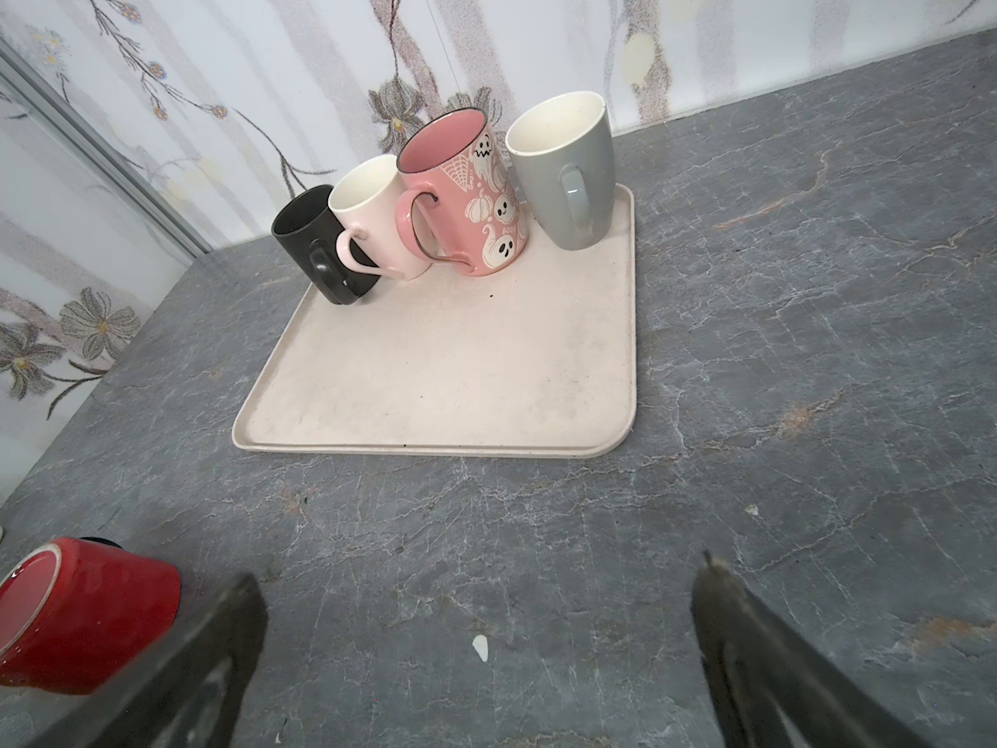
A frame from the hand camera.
**What's the sideways correction so the jaws line up with the beige tray @ x=457, y=366? [cm] Return JSON. Use signs: + is right.**
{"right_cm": -1.2}

**To get my fingers lined up with the black mug @ x=309, y=229, which way and how far do I move sideways? [cm] Return JSON. Use signs: + is right.**
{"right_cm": -16.2}

**Tell me how to nudge the arm so it's aiming right at the red mug @ x=83, y=605. [cm] Return JSON. Use signs: + is right and down.**
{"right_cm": -26.3, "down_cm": 18.7}

